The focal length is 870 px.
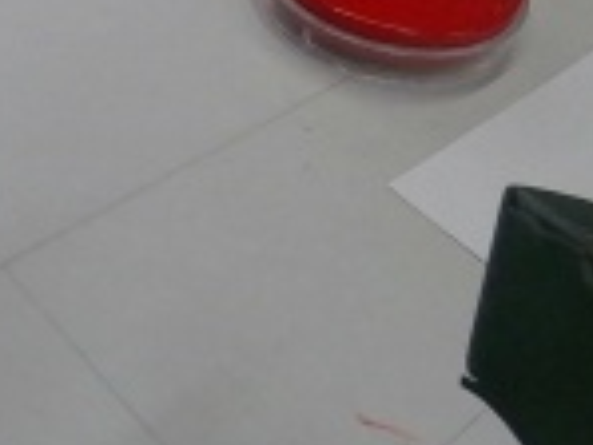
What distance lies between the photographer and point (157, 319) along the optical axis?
188 millimetres

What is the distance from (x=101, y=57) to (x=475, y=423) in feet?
0.454

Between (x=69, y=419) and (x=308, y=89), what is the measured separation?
126mm

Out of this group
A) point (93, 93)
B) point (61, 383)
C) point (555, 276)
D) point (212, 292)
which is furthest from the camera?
point (93, 93)

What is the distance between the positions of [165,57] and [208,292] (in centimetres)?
8.4

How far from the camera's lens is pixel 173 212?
21.1 centimetres

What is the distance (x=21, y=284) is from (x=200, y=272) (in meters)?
0.041

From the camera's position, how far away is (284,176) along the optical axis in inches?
8.99

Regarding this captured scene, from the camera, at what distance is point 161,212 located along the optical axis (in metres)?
0.210

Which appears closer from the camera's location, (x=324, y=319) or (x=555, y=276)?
(x=555, y=276)

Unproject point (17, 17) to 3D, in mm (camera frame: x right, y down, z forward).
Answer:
(-81, -60, 247)

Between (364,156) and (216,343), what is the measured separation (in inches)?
2.98

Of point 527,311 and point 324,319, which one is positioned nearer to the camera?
point 527,311

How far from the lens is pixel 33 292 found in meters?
0.184

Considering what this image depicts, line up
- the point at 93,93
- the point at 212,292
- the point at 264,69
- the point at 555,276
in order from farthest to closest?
the point at 264,69
the point at 93,93
the point at 212,292
the point at 555,276

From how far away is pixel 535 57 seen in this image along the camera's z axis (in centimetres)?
28.8

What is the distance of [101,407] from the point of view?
0.170 m

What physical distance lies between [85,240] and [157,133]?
0.043m

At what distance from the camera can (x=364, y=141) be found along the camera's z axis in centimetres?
24.5

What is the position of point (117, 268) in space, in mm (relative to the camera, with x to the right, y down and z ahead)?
(-41, 10, 195)

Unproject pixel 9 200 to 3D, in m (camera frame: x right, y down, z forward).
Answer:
(-0.068, -0.006, 0.200)

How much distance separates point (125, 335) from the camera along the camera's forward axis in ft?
0.602

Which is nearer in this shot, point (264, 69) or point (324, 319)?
point (324, 319)
